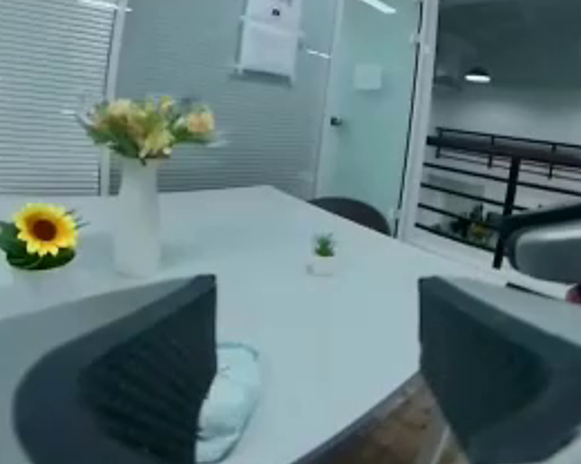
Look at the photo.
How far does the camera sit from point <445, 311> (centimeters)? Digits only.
8.6
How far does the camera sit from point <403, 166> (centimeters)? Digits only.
251.2
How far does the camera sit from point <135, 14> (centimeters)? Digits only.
103.1
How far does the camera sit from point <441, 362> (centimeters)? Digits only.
9.2
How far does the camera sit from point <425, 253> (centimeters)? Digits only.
89.1
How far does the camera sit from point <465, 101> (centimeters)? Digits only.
384.9
